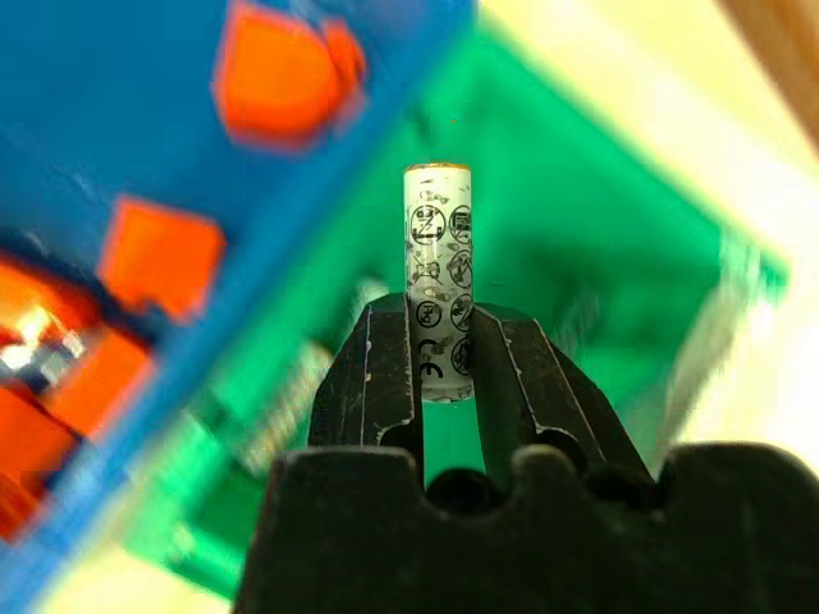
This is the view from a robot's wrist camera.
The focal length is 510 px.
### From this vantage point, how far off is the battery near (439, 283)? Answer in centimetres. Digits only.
9.8

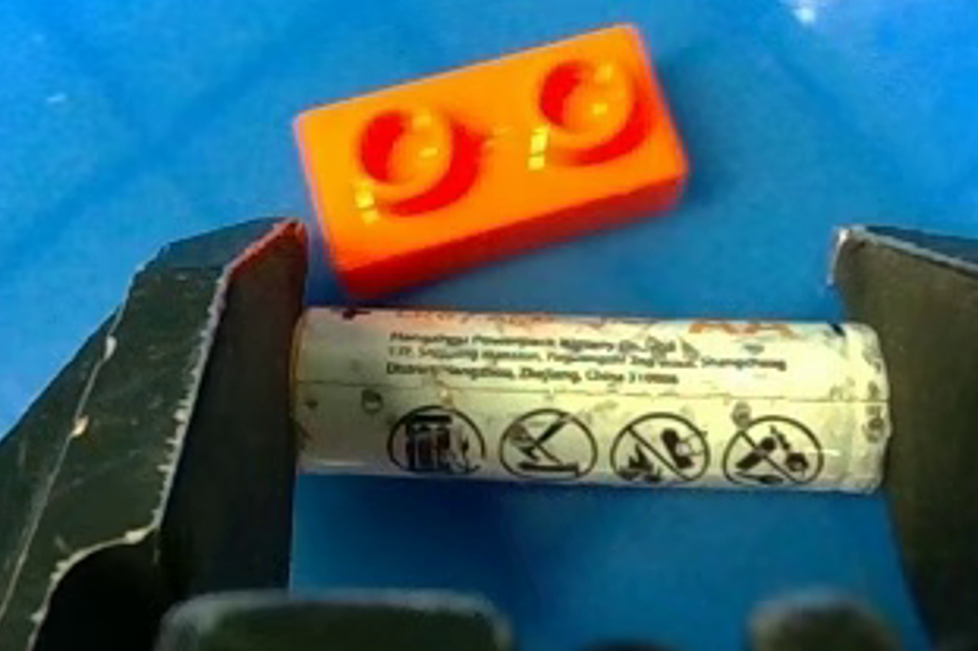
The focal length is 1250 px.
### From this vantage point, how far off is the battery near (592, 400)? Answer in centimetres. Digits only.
10.4

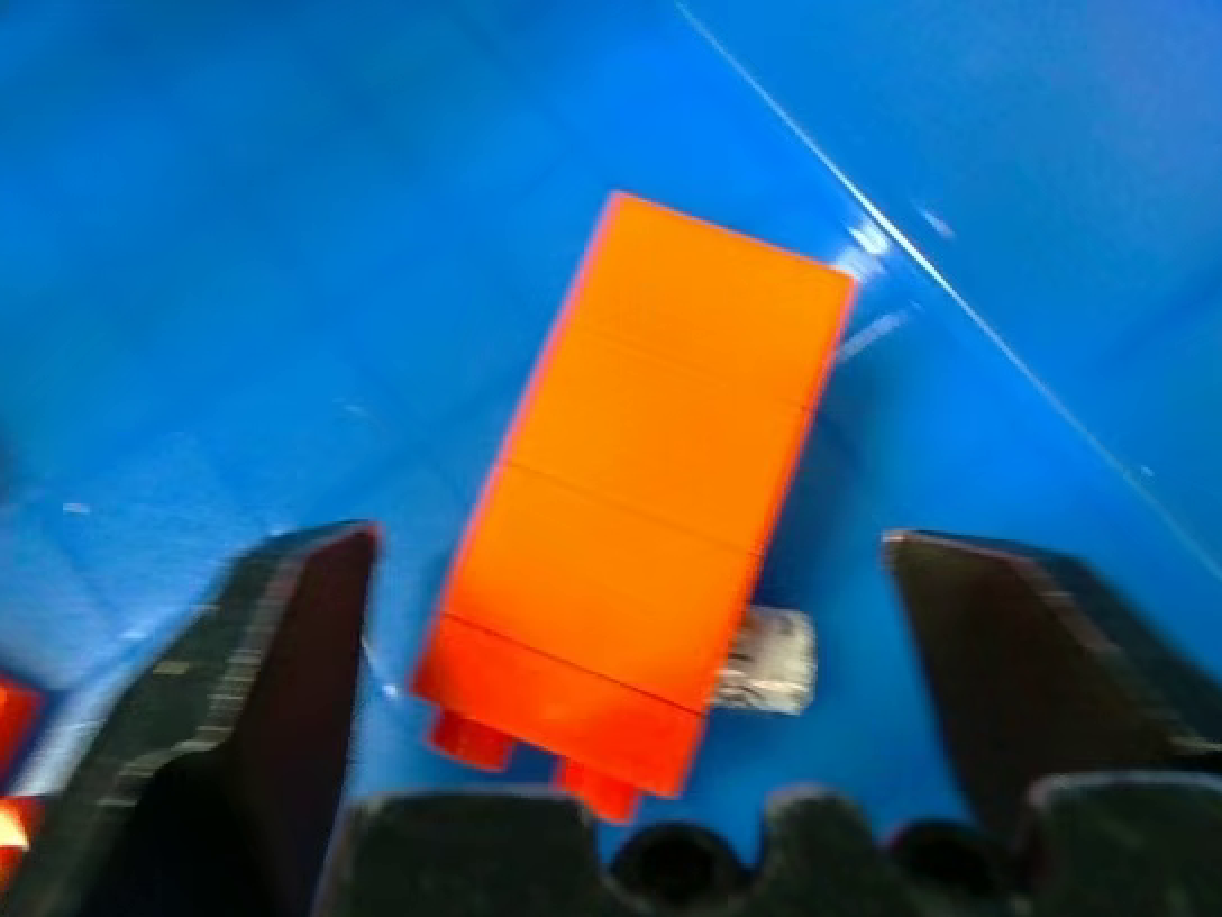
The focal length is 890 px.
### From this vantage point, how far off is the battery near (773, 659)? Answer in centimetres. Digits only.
11.3

